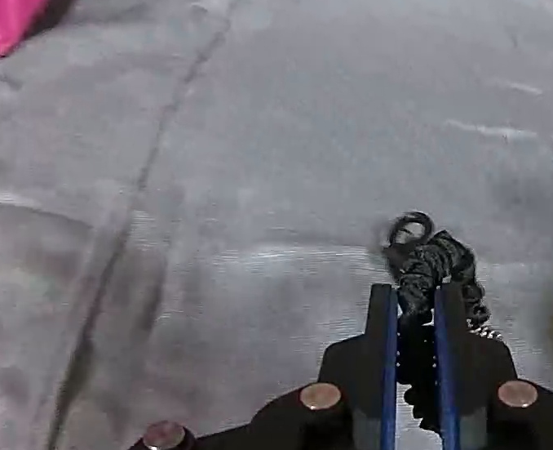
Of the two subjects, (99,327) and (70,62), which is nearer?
(99,327)

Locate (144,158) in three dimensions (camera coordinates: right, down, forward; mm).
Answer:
(-82, -39, 300)

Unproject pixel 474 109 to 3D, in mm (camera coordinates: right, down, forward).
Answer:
(139, -82, 330)

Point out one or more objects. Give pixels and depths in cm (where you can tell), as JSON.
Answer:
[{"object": "black coiled hair tie", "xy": [431, 261]}, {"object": "grey bedspread", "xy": [164, 181], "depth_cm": 28.9}]

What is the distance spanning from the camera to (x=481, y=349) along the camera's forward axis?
0.089 metres

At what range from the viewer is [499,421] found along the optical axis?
0.227ft

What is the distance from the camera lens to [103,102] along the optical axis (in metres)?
0.333

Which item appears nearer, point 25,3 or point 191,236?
point 191,236

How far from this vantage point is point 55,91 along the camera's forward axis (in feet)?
1.121

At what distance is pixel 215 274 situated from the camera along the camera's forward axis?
0.251m

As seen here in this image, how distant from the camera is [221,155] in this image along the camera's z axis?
303mm

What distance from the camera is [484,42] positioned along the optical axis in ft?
1.298

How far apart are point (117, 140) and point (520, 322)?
25.8 centimetres

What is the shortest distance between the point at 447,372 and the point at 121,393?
0.167 meters

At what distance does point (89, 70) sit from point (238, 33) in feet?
0.433

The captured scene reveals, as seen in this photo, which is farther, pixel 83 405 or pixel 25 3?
pixel 25 3

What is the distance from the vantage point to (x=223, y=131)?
1.040 ft

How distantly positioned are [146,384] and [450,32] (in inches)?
14.87
